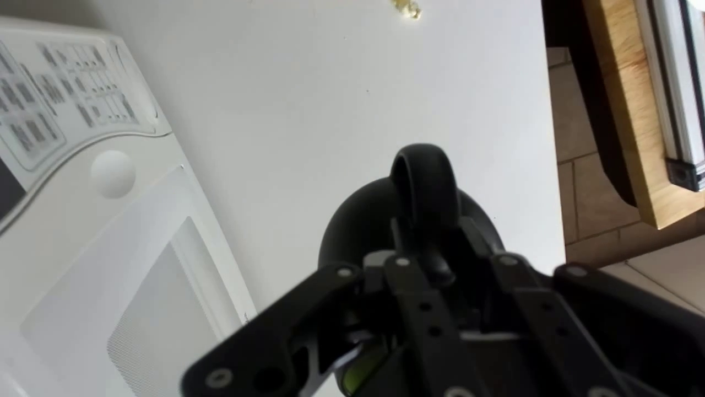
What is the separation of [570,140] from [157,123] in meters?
1.32

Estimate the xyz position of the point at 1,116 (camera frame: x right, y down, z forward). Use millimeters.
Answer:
(-157, -37, 179)

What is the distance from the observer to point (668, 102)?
0.46m

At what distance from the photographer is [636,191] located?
0.54m

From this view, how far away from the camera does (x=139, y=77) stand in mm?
348

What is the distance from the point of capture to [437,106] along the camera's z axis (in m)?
0.44

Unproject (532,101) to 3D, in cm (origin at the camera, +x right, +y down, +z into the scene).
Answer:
(19.9, -11.2, 45.4)

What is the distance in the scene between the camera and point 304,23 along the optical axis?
1.300 feet

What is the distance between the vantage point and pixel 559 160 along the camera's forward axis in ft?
4.43

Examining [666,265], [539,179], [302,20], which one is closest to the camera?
[302,20]

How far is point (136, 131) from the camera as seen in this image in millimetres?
301

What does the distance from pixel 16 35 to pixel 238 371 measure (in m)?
0.23

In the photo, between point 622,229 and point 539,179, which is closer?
point 539,179

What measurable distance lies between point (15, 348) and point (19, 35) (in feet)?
0.54

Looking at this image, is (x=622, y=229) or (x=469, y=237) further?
(x=622, y=229)

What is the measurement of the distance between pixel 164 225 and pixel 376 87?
248mm

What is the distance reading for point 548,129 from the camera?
1.541 feet

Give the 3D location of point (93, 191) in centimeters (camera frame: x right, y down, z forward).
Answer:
(-14.5, -0.5, 22.4)

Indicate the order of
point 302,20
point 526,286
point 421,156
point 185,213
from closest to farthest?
point 526,286
point 421,156
point 185,213
point 302,20

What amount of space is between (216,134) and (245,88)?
0.186ft

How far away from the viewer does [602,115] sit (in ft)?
1.78

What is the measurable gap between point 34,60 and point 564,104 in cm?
136.6

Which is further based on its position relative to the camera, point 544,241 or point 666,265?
point 666,265
